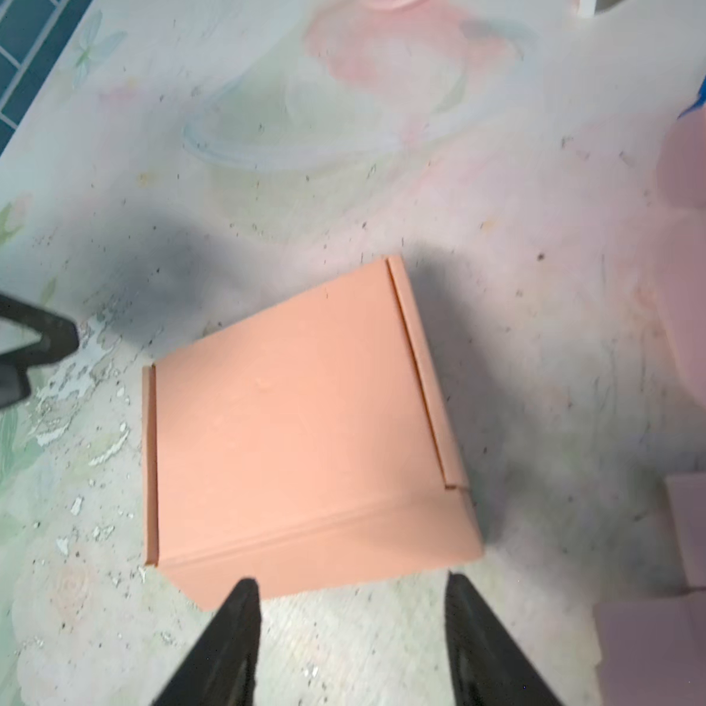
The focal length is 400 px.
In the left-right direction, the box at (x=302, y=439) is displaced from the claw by 1.7 centimeters left.
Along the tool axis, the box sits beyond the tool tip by 8.3 centimeters.
